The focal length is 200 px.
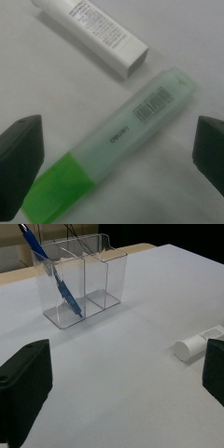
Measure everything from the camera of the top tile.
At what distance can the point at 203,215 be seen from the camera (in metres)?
0.117

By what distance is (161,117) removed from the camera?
11.4 centimetres

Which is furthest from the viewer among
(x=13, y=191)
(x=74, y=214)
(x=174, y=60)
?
(x=174, y=60)

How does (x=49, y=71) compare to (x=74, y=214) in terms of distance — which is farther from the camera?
(x=49, y=71)

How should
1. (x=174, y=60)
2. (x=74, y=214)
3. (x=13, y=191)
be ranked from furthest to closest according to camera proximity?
(x=174, y=60), (x=74, y=214), (x=13, y=191)

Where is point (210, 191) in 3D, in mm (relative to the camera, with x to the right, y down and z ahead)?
(56, 46, 120)

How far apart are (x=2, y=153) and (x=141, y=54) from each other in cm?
9.0

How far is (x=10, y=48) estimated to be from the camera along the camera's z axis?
0.479 feet

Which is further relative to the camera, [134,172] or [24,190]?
[134,172]

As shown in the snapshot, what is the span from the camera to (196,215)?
0.383ft

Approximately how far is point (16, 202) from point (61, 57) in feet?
0.337

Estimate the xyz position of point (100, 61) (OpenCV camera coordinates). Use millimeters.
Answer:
(-8, -35, 141)

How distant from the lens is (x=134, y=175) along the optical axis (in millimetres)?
122

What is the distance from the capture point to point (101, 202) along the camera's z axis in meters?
0.119

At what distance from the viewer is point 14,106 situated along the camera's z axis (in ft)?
0.443

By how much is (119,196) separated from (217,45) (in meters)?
0.118

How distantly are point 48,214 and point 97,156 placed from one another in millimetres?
39

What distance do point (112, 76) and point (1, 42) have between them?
0.089 meters

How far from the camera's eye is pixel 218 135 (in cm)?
7.9

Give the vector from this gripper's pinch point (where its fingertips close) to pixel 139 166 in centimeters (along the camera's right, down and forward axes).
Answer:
(1.5, 2.6, 1.1)

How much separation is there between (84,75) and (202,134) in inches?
3.30

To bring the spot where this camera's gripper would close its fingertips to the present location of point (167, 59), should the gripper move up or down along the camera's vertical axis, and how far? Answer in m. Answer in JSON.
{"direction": "up", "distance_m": 0.042}

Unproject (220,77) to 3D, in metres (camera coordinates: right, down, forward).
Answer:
(0.070, -0.022, 0.136)

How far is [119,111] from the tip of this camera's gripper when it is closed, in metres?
0.008

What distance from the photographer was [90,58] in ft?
0.465

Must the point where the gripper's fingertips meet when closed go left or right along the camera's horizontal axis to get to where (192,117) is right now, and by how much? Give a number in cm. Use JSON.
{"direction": "right", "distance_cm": 4.8}

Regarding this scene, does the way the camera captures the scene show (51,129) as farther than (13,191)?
Yes
